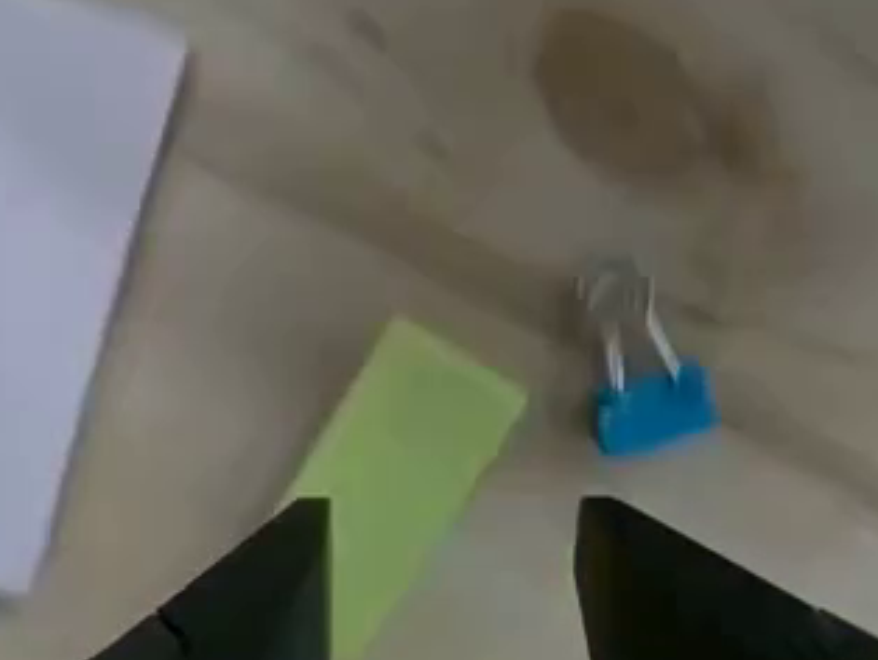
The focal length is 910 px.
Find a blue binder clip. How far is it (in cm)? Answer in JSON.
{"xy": [652, 406], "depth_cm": 12.1}
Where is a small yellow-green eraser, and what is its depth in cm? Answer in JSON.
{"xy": [415, 432], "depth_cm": 12.3}
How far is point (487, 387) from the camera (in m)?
0.12
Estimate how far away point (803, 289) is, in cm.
12.0
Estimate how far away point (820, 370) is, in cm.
12.2
